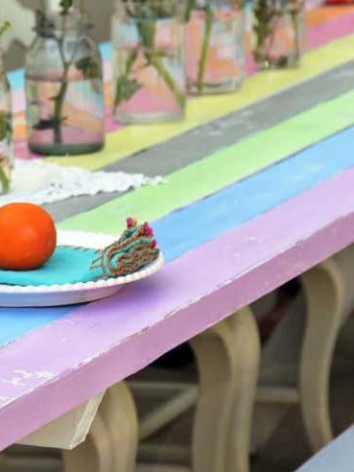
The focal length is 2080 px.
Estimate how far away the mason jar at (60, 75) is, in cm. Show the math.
Opposite edges: (60, 15), (66, 155)
Physical size: about 20.8 cm
Apparent size = sqrt((66 - 60)^2 + (155 - 15)^2) = 140 px
Depth = focal length * physical size / apparent size = 2080 * 20.8 / 140 = 309.0 cm
